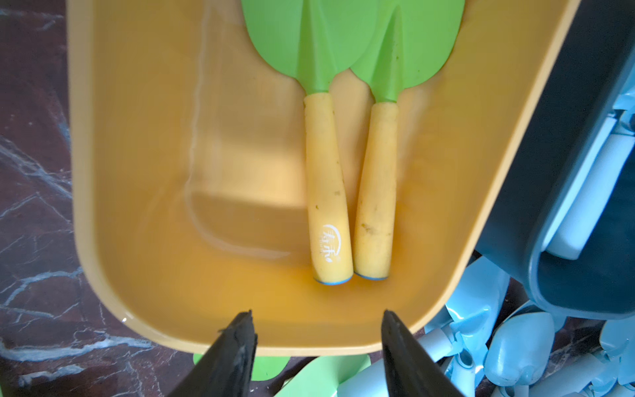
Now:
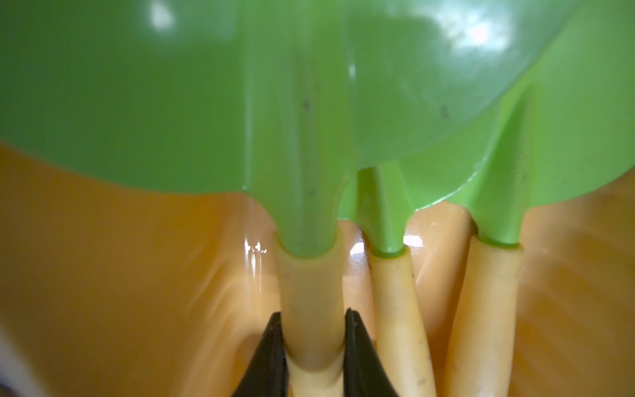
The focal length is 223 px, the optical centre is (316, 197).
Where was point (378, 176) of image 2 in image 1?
[317, 32]
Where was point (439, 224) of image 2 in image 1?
[355, 97]
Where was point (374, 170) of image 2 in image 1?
[315, 26]
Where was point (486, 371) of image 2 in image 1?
[382, 193]
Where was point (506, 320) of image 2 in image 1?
[393, 155]
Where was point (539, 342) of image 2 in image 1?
[414, 185]
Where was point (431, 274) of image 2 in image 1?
[350, 140]
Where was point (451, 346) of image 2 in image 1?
[362, 188]
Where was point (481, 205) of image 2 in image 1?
[375, 80]
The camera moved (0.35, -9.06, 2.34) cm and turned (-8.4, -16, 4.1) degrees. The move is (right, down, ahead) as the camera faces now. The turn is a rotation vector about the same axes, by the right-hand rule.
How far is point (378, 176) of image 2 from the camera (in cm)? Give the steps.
Match in image 1: (317, 32)
Lens distortion: small, but non-square pixels can throw off triangulation
Depth by eye ≈ 7.5 cm
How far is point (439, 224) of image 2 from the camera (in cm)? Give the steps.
Match in image 1: (355, 97)
Lens distortion: small
With the camera's turn undone = (355, 97) rotated by (8.4, 16, -4.1) degrees = (421, 37)
Shift in y = 37 - 224 = -187 px
Pixels from centre = 37 - 197 = -160 px
Depth = (focal length × move down - pixels from centre × move ahead) / shift = (223 × (-9.06) - (-160) × 2.34) / (-187) = (-2020.38 - (-374.4)) / (-187) = -1645.98 / (-187) = 8.8 cm
